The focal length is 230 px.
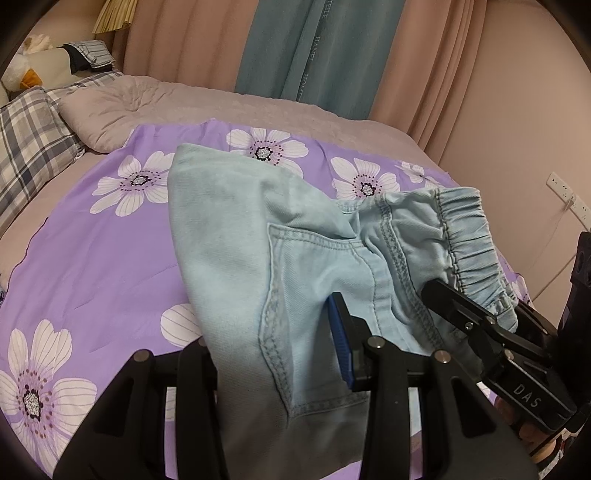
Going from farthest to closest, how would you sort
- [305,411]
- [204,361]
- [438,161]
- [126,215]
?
1. [438,161]
2. [126,215]
3. [305,411]
4. [204,361]

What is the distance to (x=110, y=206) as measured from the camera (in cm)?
33.8

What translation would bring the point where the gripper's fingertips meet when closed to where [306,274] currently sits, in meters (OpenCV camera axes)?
(0.005, -0.017, -0.014)

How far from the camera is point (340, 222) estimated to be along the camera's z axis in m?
0.144

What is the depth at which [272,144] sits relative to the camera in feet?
1.872

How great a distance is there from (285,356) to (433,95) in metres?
1.710

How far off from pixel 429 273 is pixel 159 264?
13.09 inches

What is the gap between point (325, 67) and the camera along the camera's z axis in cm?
100.1

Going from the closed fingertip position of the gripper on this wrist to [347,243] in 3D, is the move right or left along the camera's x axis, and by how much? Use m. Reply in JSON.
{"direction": "right", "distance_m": 0.033}

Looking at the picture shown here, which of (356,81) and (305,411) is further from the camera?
(356,81)

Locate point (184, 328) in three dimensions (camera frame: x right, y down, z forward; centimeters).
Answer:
(-13.6, 10.6, 23.5)

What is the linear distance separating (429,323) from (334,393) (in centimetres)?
8.8

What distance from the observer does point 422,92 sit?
1.088m

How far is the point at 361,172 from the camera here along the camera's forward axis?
0.599 meters

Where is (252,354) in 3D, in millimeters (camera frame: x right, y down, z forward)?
(-15, 39, 69)

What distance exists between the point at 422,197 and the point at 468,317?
0.094 metres

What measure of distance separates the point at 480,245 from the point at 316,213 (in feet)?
0.391

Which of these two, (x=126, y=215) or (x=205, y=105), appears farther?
(x=205, y=105)

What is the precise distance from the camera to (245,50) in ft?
2.988

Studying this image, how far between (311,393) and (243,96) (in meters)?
1.260

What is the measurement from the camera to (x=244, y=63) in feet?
3.181

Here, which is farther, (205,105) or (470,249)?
(205,105)

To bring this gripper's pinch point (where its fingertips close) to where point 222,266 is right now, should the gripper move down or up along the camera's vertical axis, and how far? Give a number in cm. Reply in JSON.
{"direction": "up", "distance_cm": 2.5}

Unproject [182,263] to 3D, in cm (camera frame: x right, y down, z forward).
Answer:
(-4.5, 0.9, 8.2)

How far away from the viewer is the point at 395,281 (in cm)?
14.8

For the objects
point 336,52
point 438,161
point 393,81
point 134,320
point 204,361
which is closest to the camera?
point 204,361

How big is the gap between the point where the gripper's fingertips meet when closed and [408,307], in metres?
0.082
